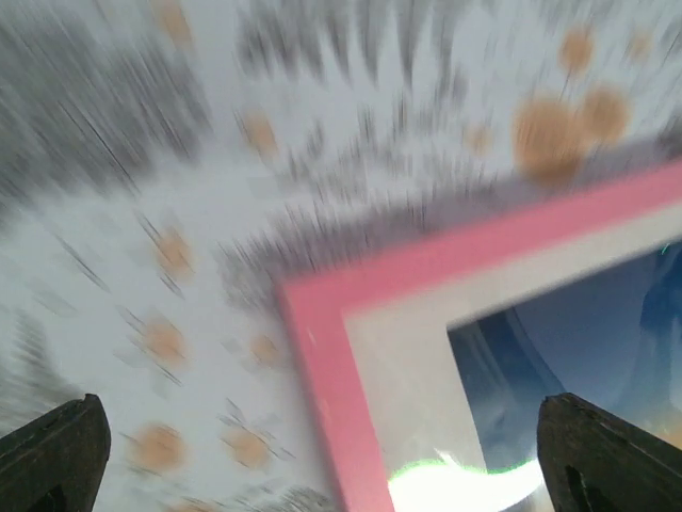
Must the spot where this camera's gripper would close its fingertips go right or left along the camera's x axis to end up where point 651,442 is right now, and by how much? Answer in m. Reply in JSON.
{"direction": "right", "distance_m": 0.051}

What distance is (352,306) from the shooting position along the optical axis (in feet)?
0.677

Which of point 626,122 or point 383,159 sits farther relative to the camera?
point 626,122

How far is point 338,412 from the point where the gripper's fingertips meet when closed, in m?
0.114

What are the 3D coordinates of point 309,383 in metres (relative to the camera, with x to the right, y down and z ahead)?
(-0.014, 0.055, 0.200)

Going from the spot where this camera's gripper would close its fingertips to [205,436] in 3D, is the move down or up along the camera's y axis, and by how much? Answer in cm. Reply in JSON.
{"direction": "down", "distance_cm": 4.0}

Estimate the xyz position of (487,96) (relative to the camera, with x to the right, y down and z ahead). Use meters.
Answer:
(0.074, -0.080, 0.237)

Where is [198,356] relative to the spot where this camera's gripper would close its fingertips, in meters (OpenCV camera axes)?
(-0.054, 0.007, 0.092)

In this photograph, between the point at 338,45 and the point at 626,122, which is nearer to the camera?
the point at 338,45

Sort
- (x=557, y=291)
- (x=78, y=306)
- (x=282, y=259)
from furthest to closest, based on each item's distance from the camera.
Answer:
(x=557, y=291) > (x=282, y=259) > (x=78, y=306)

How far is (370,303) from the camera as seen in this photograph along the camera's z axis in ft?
0.689

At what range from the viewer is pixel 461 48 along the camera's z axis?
23.3 cm

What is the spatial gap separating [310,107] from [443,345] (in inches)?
5.01

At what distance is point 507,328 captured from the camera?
0.769 feet

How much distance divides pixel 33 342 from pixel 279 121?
0.133 metres

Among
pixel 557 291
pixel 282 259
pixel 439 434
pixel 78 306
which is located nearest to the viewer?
pixel 78 306

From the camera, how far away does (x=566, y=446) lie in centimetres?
8.6

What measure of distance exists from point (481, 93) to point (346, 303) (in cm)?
12.7

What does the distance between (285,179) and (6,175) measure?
0.108m

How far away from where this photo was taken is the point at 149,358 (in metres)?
0.180

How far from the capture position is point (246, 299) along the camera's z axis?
0.194 meters

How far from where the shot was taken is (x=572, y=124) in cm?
25.5

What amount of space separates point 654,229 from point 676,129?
0.207 ft

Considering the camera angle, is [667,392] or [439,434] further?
[667,392]

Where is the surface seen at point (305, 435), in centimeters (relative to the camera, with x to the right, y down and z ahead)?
(-1.6, 7.9, 20.1)

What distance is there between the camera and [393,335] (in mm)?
215

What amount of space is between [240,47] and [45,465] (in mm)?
175
